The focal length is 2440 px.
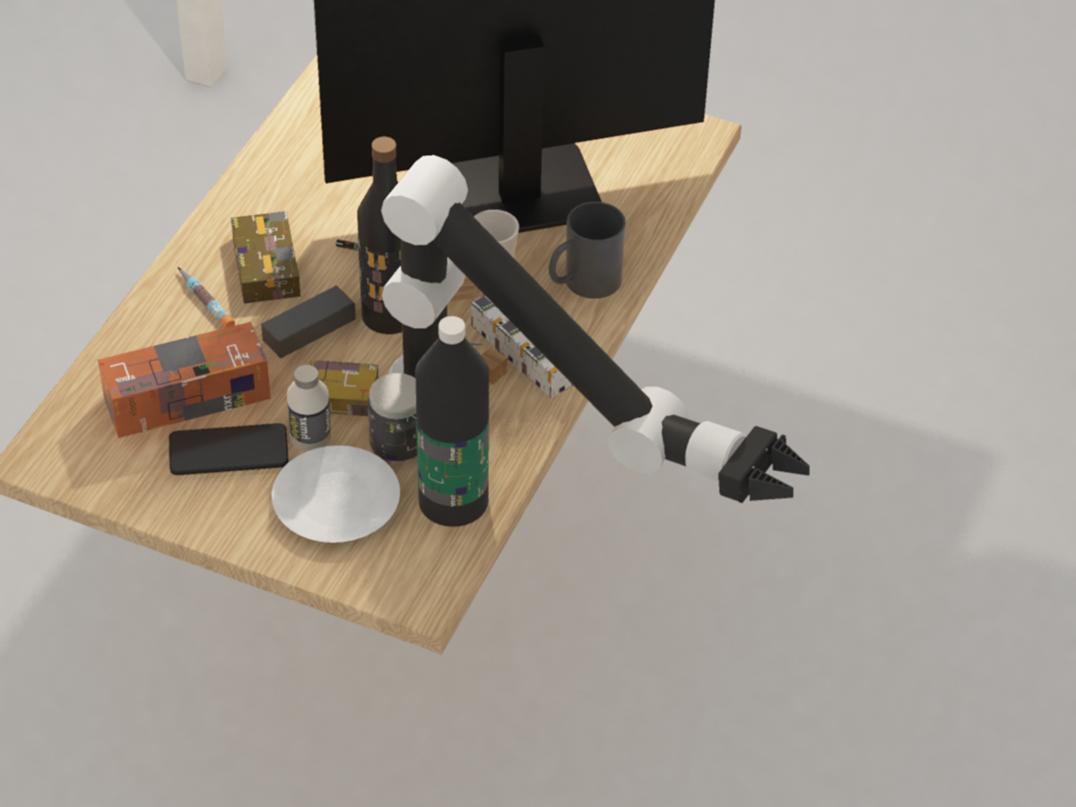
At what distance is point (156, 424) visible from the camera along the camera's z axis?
10.290 feet

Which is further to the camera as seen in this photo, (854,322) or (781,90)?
(781,90)

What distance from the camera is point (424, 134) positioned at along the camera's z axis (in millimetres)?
3335

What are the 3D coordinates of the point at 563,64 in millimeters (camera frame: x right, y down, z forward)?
(35, -460, 3311)

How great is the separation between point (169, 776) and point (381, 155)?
3.411 feet

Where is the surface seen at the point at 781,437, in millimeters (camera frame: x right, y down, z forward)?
(301, 42, 3018)

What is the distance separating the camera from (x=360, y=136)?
330.9cm

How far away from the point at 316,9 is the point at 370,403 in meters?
0.516

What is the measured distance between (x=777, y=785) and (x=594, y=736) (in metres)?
0.280

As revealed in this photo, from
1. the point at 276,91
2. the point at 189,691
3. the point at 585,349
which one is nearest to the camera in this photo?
the point at 585,349

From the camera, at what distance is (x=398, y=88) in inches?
128.54

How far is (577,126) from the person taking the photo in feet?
11.155

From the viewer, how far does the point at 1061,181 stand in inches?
176.26

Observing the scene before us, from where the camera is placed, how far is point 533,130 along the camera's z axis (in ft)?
10.980

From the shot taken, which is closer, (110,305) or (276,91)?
(110,305)

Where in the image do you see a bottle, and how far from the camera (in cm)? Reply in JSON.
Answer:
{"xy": [308, 410], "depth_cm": 306.4}

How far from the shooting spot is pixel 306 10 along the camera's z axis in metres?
4.778

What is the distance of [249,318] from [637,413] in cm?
58.5
